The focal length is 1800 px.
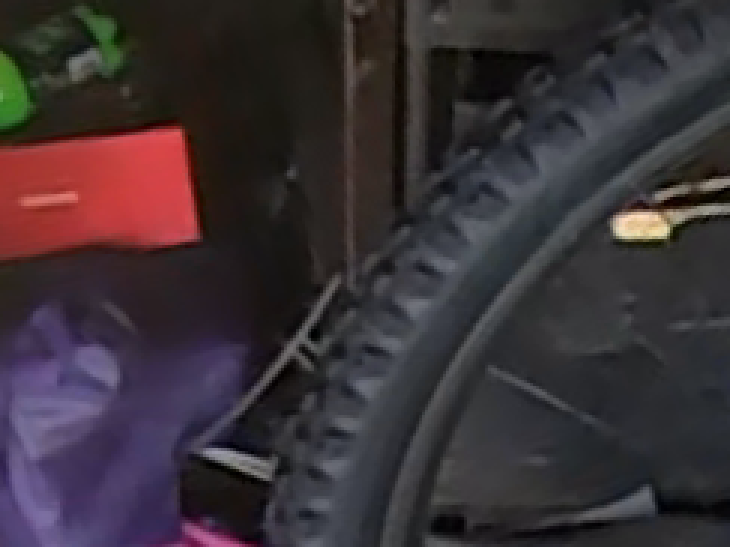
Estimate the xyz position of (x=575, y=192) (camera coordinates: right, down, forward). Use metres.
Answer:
(0.097, -0.037, 0.822)

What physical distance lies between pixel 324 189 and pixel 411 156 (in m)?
0.40

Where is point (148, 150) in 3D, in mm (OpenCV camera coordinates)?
(-146, -83, 1218)

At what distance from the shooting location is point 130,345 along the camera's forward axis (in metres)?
1.14

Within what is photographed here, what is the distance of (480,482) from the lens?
113.6 centimetres

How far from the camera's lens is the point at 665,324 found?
999 millimetres

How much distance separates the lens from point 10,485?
3.761ft

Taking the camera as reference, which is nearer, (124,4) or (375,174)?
(375,174)

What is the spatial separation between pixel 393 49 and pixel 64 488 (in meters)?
0.42

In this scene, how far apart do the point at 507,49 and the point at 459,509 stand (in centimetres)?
35.7

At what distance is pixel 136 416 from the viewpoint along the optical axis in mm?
1181

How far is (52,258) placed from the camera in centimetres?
125.2

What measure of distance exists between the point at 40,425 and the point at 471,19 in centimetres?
41.2

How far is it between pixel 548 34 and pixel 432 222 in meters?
0.13

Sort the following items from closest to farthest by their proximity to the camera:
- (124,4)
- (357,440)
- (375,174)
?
(357,440) → (375,174) → (124,4)

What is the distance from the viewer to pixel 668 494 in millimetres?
1175

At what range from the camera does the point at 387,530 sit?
0.89 m

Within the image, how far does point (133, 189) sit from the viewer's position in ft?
4.05

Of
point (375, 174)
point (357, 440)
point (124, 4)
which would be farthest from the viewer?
point (124, 4)

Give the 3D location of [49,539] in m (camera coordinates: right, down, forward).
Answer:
(-0.202, 0.171, 1.183)

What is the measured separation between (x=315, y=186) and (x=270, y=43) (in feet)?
0.37
